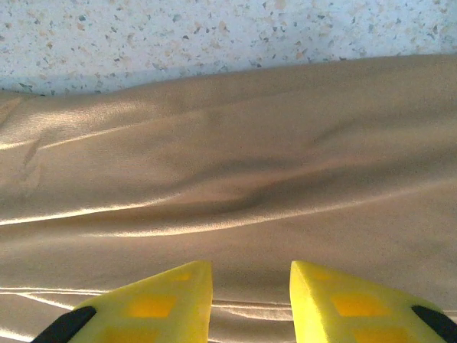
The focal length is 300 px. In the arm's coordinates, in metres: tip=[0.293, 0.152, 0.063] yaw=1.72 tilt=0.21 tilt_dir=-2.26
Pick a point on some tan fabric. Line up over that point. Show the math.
Tan fabric: at (349, 166)
Where the gripper would land: (265, 203)
Gap right in the image: about 0.037 m
Gap up in the image: about 0.020 m
Image right, in the arm's axes = (cos(yaw), sin(yaw)) = (cos(1.72), sin(1.72)) = (-0.149, 0.989)
Image up, in the arm's axes = (-sin(yaw), cos(yaw)) = (-0.989, -0.149)
Move = gap right * image right + gap up * image up = 0.037 * (-0.149, 0.989) + 0.020 * (-0.989, -0.149) = (-0.025, 0.034) m
New position = tip + move = (0.293, 0.152) + (-0.025, 0.034) = (0.268, 0.186) m
Distance to move = sqrt((-0.025)^2 + 0.034^2) = 0.042 m
Lined up before moving (within 0.02 m)? 0.042 >= 0.02, so no
